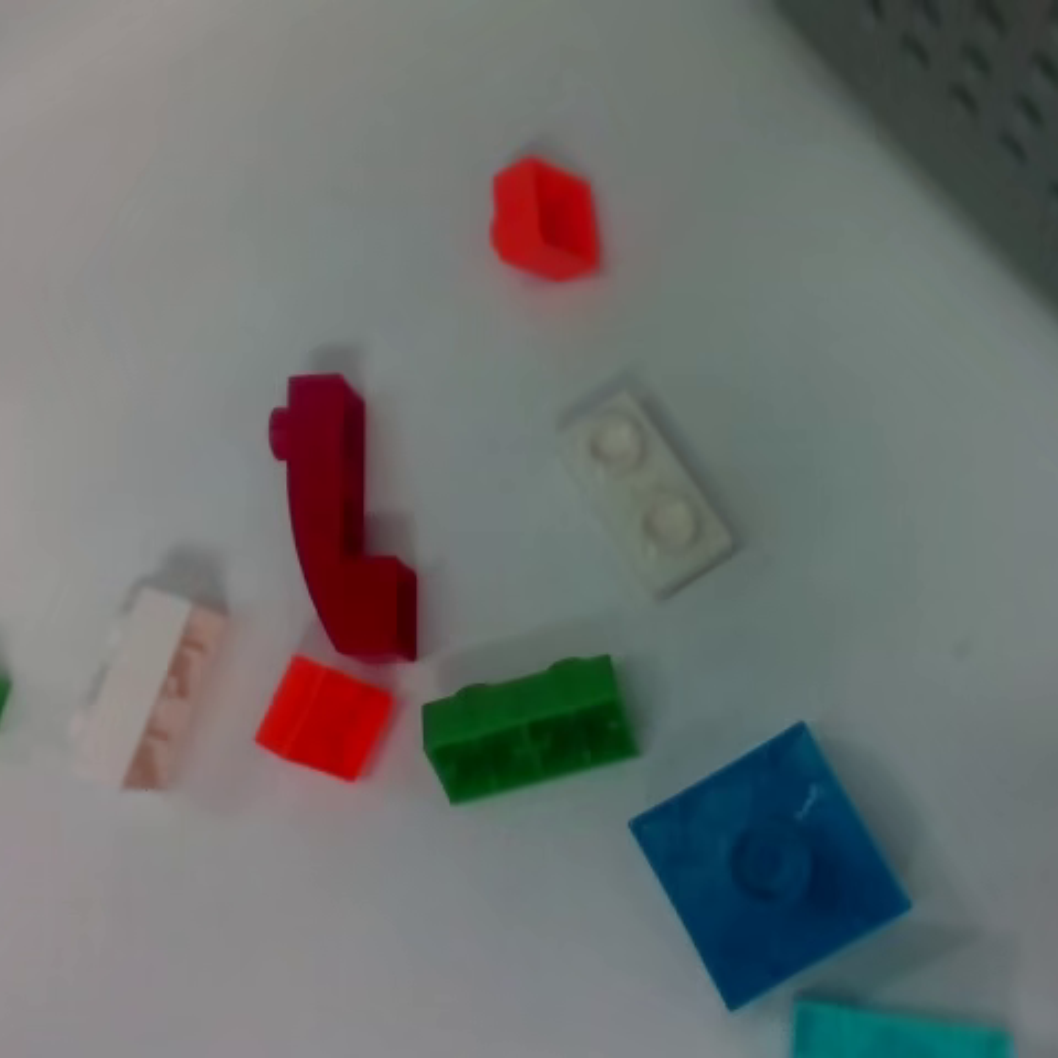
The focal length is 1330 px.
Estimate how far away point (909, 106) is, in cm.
20.9
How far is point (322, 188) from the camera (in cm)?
24.4
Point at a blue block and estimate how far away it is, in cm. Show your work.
Location: (763, 858)
Endpoints: (714, 771), (820, 957)
Size in the image = √((820 - 714)² + (957 - 771)²) = 214 px
Real size ≈ 3.1 cm
Distance from the camera = focal length · real size / size in the image = 1330 · 3.1 / 214 = 19.3 cm
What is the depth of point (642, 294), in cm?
23.4
